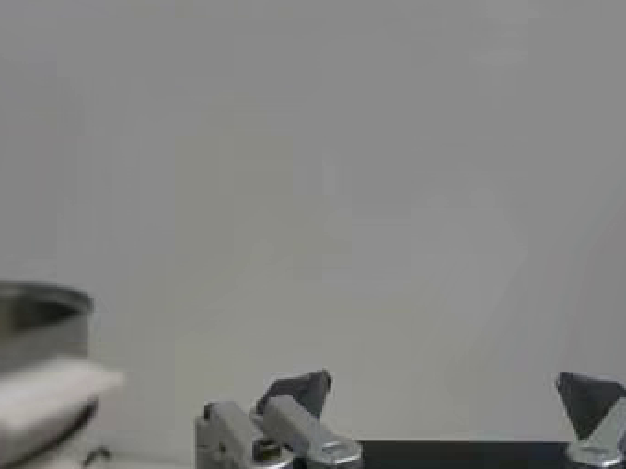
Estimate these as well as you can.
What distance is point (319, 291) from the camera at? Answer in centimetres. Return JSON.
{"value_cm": 63.1}
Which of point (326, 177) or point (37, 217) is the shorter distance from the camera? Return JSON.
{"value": "point (326, 177)"}
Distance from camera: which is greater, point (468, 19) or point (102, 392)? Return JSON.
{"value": "point (468, 19)"}
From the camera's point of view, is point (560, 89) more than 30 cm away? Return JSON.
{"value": true}
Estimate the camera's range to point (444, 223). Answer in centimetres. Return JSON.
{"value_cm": 58.9}
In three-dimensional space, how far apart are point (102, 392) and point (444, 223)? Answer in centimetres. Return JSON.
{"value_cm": 34.9}
